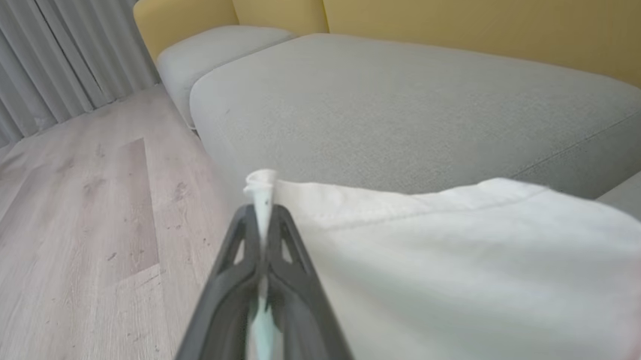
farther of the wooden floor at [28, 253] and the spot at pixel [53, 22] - the spot at pixel [53, 22]
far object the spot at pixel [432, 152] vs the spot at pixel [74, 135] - the spot at pixel [74, 135]
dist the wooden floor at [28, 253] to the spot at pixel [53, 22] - 2.29m
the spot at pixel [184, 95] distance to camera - 1.47m
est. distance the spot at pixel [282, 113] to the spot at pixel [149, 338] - 0.57m
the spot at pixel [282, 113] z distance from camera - 0.70m
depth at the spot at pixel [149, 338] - 0.76m
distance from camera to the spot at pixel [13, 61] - 2.51m
